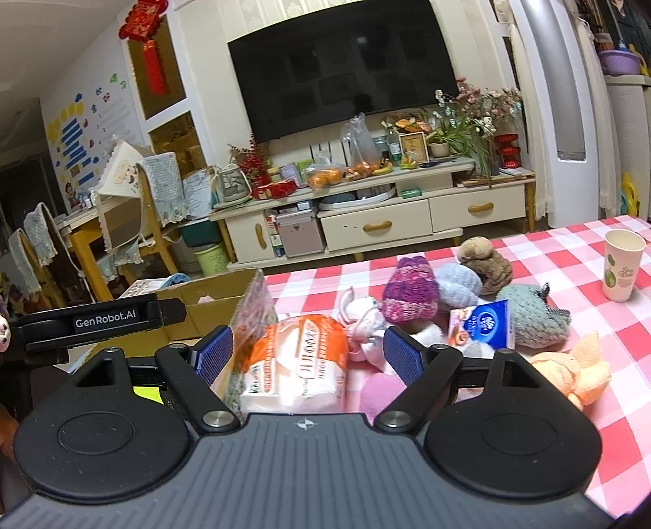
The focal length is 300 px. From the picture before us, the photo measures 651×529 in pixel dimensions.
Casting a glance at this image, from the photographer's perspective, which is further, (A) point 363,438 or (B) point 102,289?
(B) point 102,289

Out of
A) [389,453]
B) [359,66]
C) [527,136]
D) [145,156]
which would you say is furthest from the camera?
[145,156]

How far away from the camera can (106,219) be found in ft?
4.828

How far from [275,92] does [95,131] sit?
5.973 ft

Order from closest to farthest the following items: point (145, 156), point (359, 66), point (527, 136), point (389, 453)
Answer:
point (389, 453), point (527, 136), point (359, 66), point (145, 156)

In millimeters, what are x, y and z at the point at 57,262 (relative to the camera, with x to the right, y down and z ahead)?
(-1666, 37, 1515)

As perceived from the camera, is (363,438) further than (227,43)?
No

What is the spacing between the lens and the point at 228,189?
169.8 centimetres

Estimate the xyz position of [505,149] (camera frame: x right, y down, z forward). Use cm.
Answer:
(98.0, -53.2, 121.4)

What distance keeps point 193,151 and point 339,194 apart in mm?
1112

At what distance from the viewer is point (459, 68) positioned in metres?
1.189

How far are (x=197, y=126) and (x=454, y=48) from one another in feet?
5.244

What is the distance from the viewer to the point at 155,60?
1583mm

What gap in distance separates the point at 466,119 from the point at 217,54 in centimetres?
147.8

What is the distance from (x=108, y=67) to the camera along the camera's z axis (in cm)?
174.9

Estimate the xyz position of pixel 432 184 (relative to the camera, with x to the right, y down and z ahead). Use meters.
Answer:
(0.560, -0.327, 1.270)

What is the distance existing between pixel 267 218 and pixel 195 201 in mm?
626

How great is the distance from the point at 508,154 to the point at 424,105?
493 millimetres

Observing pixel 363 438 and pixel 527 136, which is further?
pixel 527 136

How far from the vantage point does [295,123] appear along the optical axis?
1533 millimetres

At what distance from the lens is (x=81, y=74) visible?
72.52 inches

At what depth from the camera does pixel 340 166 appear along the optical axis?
150.3cm

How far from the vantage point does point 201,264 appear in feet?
6.067
